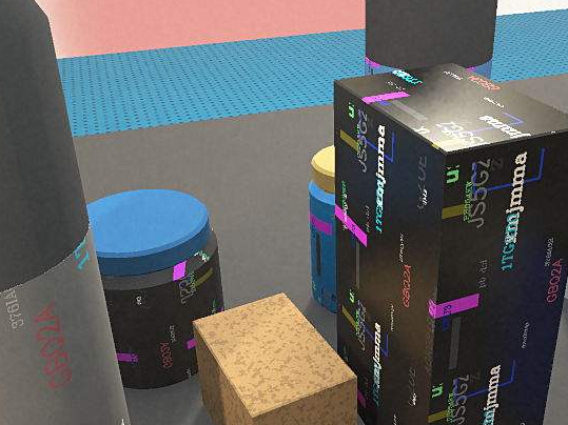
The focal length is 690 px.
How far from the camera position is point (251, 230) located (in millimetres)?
582

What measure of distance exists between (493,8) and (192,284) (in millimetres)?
258

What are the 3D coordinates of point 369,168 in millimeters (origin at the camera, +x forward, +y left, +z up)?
(305, -38, 19)

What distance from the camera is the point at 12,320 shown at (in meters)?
0.24

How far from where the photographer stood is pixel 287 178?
67.3 cm

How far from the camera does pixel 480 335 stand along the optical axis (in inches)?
11.32

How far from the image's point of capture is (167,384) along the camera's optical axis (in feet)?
1.34

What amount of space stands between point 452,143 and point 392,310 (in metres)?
0.10

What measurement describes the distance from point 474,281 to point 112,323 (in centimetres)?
20.9

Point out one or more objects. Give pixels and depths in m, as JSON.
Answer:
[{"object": "box", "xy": [277, 390], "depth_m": 0.322}, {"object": "jar", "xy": [156, 281], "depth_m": 0.379}]

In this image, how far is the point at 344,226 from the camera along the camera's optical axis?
34.9 centimetres

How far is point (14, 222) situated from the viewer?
0.23m

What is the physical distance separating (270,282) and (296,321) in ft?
0.47

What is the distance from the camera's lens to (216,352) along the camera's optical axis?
1.144 feet

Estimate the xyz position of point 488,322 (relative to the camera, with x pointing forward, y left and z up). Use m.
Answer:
(0.286, -0.086, -0.046)
